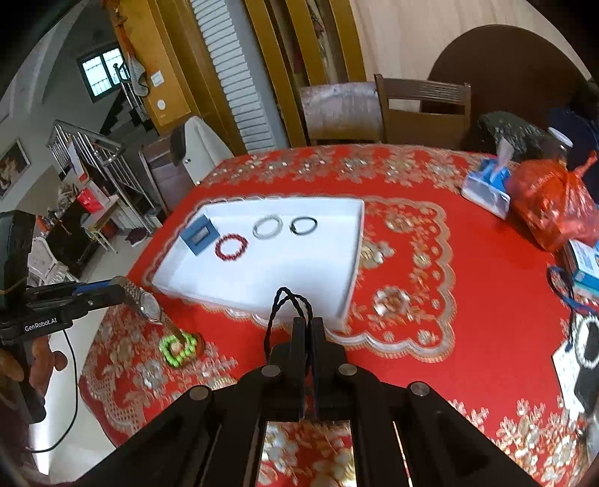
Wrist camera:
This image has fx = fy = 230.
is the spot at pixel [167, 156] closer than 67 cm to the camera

no

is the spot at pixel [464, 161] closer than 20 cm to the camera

no

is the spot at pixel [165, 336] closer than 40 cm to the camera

yes

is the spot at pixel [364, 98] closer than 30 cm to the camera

no

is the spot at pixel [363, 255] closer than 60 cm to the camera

yes

